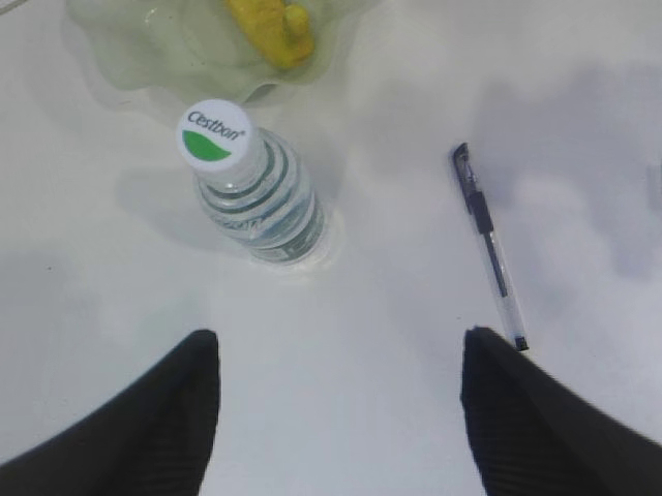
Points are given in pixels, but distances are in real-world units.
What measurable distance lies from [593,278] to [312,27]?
261 mm

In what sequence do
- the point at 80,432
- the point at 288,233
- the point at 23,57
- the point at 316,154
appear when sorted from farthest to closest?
1. the point at 23,57
2. the point at 316,154
3. the point at 288,233
4. the point at 80,432

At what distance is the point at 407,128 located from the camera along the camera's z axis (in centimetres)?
37.8

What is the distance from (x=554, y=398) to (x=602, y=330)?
29.3cm

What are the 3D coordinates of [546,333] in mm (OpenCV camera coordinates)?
(143, 68, 342)

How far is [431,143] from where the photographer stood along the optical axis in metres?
0.375

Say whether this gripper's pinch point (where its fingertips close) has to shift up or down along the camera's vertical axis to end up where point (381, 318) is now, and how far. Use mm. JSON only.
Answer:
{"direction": "down", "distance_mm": 28}

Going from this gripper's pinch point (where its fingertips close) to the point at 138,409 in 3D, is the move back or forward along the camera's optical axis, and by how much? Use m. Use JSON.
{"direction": "back", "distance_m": 0.037}

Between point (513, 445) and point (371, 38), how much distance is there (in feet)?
1.175

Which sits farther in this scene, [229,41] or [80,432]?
[229,41]

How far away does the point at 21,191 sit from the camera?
0.385 meters

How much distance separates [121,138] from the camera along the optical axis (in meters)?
0.390

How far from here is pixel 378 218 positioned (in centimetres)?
36.5

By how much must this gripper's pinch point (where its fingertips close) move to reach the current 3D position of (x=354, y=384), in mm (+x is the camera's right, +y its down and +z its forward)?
(12, 71, 221)

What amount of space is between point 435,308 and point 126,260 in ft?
0.730

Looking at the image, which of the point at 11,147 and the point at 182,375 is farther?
the point at 11,147

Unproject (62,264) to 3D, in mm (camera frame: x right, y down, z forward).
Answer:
(-195, 24, 371)

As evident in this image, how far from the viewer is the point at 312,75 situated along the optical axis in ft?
1.130

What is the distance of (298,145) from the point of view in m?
0.381

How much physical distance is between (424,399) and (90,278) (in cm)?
24.9

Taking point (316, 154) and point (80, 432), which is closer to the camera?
point (80, 432)

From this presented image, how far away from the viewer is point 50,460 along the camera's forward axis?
6.9cm

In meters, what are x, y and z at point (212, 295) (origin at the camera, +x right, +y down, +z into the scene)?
(-0.085, 0.045, 0.360)

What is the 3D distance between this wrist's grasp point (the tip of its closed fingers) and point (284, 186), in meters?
0.133

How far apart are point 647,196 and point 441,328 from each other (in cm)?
17.1

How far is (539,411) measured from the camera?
8.2cm

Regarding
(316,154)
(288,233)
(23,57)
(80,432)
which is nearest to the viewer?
(80,432)
